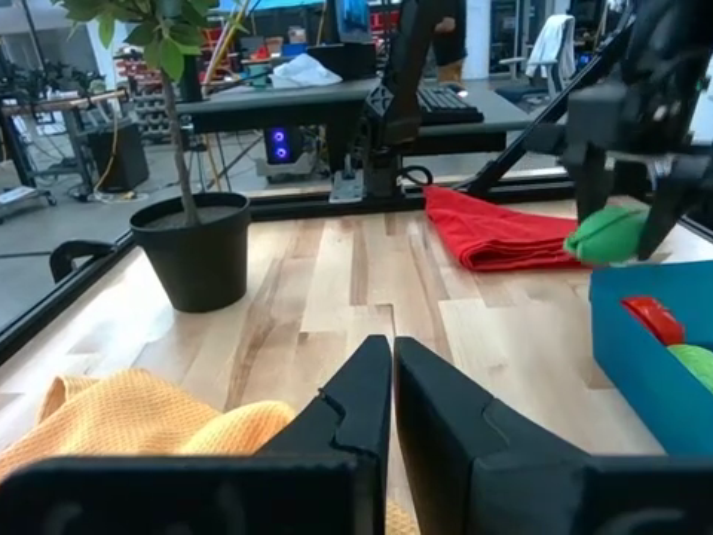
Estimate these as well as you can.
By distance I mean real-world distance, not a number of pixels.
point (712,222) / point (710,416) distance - 59.1 centimetres
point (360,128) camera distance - 71.5 centimetres
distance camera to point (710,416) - 25.0 centimetres
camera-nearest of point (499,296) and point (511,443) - point (511,443)
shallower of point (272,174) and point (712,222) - point (712,222)
